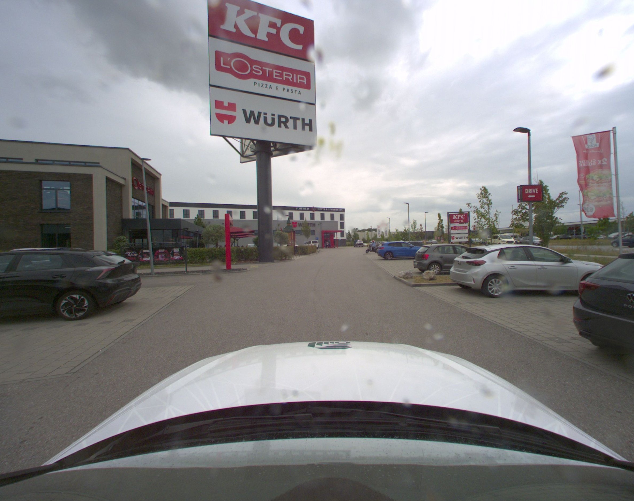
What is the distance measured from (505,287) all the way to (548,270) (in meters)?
1.22

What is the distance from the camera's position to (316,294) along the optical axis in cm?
804

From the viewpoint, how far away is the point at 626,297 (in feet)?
9.25

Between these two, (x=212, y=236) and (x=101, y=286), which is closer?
(x=101, y=286)

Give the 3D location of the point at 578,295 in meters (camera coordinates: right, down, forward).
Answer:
(3.58, 0.61, 3.46)

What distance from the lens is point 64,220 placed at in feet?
59.0

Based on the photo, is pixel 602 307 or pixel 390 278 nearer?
pixel 602 307

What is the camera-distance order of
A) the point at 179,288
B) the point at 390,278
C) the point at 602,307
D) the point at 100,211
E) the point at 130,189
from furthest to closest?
the point at 130,189, the point at 100,211, the point at 390,278, the point at 179,288, the point at 602,307

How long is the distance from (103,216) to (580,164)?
2832 centimetres

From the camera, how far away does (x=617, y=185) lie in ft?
36.9

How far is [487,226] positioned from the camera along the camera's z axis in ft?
64.9

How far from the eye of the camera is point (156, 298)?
782 cm

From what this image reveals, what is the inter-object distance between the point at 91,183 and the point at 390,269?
2088 cm

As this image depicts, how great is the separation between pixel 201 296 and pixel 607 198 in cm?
1760

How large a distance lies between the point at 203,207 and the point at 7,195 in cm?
6575

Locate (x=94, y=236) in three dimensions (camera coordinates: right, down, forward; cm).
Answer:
(-1529, -101, 1845)

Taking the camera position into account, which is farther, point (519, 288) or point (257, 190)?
point (257, 190)

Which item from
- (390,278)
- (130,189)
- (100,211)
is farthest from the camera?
(130,189)

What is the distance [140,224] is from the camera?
865 inches

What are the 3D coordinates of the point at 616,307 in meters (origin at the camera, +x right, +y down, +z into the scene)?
(3.46, 0.64, 2.89)

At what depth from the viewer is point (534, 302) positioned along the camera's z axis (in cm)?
636

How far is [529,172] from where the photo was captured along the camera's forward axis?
9.88 meters

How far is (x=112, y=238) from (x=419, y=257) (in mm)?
22122
